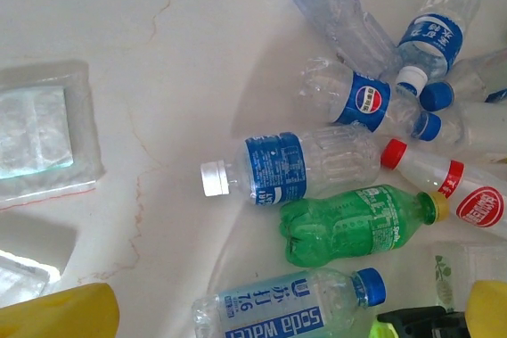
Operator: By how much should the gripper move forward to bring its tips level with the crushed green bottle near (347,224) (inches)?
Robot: 7 in
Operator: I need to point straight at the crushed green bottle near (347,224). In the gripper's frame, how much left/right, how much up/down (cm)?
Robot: right by 5 cm, down by 10 cm
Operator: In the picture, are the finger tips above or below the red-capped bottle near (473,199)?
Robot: below
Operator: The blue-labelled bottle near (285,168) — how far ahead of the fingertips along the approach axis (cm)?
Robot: 20 cm
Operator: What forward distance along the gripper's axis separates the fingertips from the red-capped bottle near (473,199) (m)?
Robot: 0.22 m
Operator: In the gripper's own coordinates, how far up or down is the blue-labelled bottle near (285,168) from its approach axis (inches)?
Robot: down by 2 in
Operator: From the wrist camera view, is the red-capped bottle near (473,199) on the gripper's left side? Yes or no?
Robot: no
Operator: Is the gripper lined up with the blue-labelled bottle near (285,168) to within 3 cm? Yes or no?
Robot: no
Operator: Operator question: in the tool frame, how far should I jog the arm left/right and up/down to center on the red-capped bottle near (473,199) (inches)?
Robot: right by 7 in, down by 4 in
